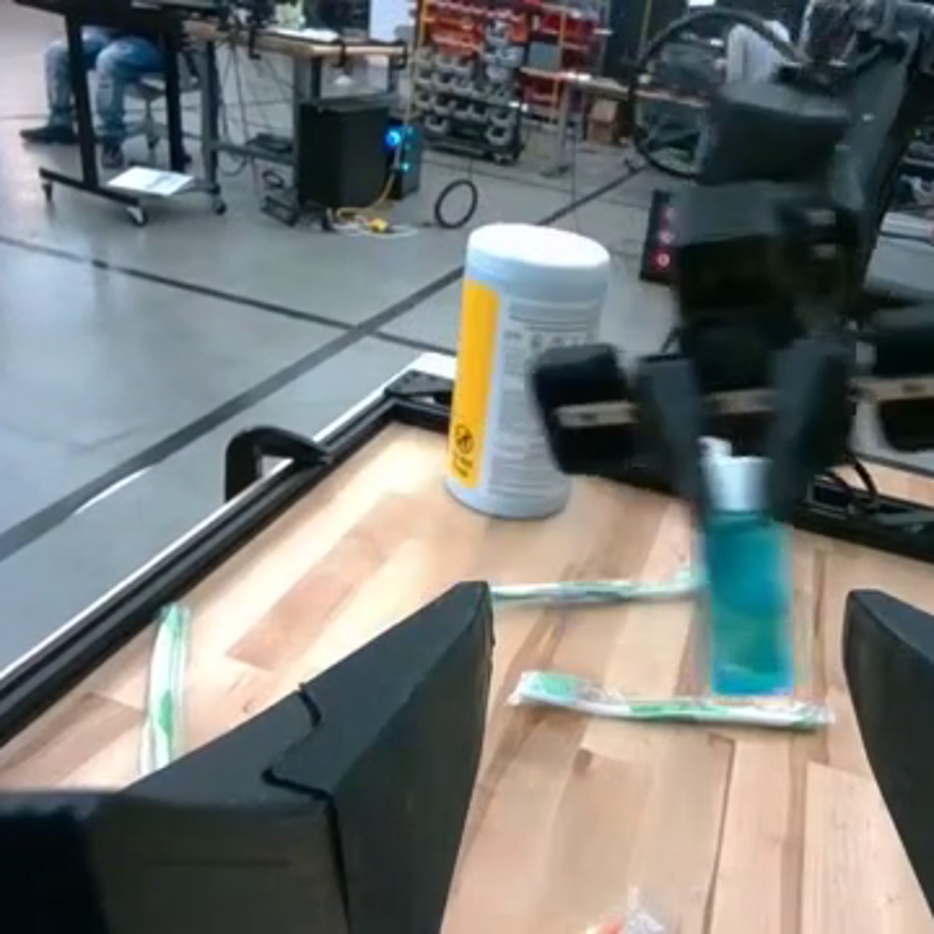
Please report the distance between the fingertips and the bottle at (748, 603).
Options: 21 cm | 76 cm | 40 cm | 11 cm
21 cm

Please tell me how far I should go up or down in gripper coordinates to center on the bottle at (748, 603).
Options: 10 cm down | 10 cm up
10 cm down

